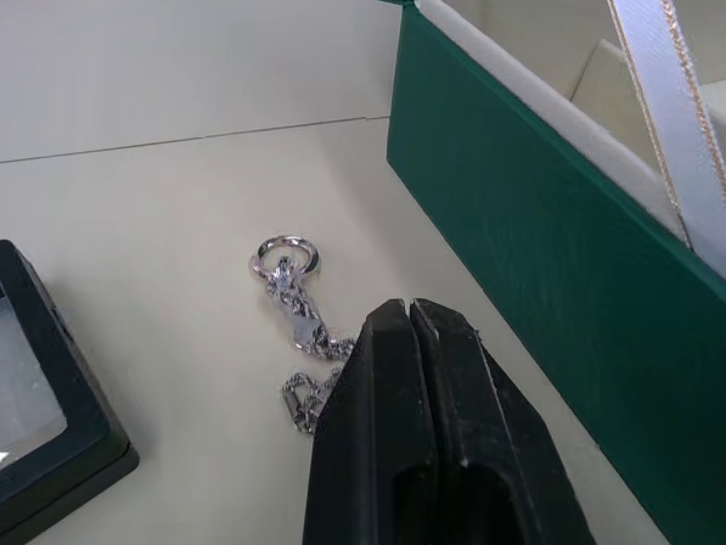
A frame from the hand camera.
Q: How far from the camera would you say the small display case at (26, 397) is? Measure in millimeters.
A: Around 120mm.
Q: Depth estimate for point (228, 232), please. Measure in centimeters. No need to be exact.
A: The depth is 16cm.
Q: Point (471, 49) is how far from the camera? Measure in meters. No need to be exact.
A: 0.13m, roughly.
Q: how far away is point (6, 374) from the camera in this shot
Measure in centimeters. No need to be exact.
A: I'd say 12cm.
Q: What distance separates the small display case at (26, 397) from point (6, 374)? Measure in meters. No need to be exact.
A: Somewhere around 0.01m.
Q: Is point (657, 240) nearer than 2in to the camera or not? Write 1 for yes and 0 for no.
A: 0
